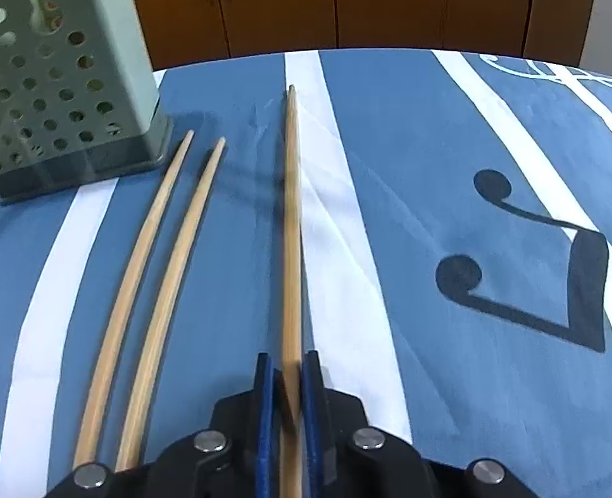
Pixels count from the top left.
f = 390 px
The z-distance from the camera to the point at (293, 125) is 0.220m.
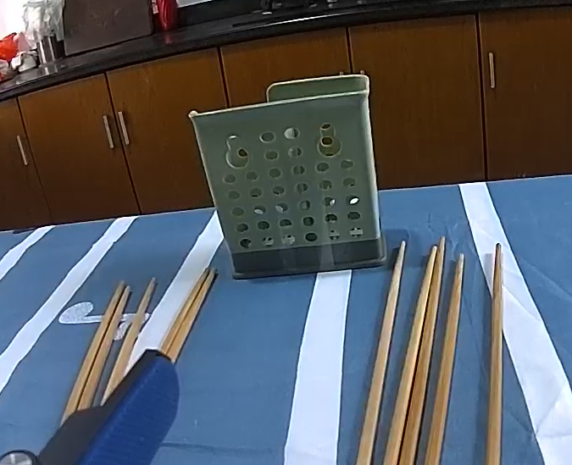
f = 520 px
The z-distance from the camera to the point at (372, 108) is 1.465m.
